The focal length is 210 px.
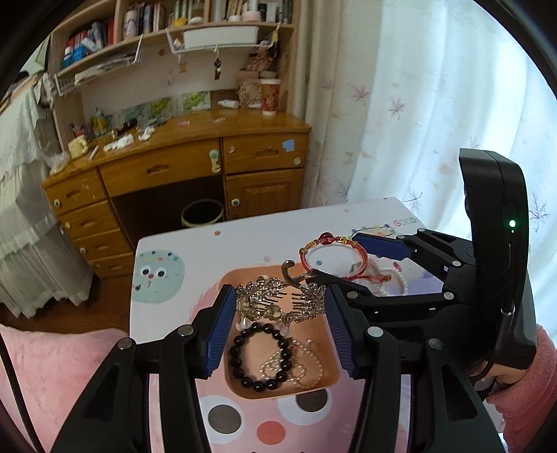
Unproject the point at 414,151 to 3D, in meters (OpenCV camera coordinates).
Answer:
(0.358, -0.223, 0.446)

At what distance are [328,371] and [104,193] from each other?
90.9 centimetres

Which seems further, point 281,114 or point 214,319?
point 281,114

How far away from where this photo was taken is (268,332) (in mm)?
270

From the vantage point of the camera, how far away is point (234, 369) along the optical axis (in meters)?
0.22

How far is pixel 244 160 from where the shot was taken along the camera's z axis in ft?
2.49

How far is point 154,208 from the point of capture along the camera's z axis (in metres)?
1.11

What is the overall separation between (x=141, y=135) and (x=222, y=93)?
55.0cm

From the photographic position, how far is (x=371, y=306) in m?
0.11

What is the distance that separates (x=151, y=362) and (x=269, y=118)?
914 mm

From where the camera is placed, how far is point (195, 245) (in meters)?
0.38

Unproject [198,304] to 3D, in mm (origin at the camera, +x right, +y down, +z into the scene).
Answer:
(-119, 102, 295)

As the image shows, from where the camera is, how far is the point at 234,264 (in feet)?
1.16

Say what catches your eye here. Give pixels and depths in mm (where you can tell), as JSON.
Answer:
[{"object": "pink tray", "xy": [332, 377], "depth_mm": 200}, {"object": "pearl chain", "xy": [306, 365]}, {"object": "silver crown comb", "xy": [278, 303]}, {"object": "black bead bracelet", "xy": [259, 355]}, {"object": "pink cushion", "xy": [52, 365]}, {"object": "small cartoon-print table", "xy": [243, 244], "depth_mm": 388}]

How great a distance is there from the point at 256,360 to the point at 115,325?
1012 millimetres

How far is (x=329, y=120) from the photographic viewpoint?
0.64 metres

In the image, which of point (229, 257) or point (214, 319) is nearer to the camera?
point (214, 319)
